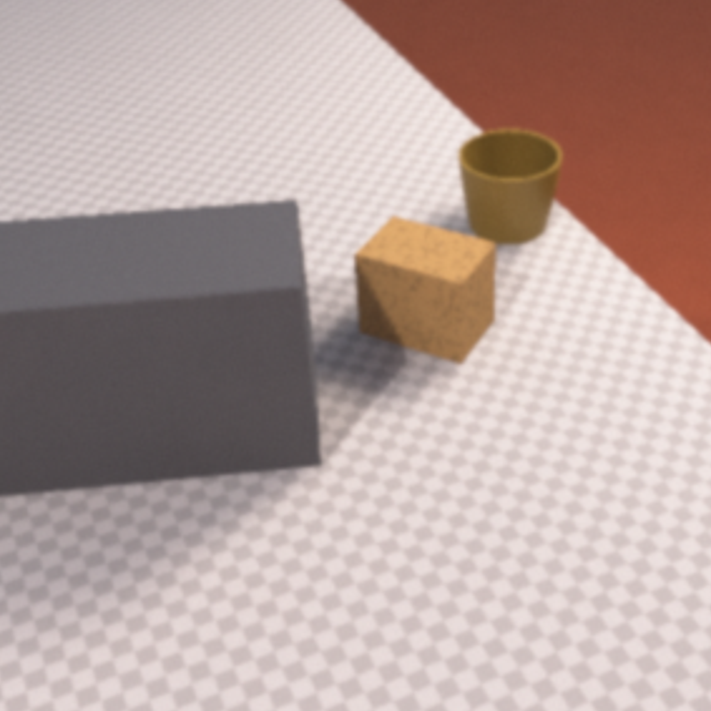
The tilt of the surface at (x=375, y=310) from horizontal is 90 degrees.
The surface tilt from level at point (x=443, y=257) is 0 degrees.
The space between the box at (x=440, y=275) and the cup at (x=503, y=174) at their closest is 62 mm.
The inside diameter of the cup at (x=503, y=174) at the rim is 56 mm.
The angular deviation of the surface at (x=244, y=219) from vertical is 90 degrees.
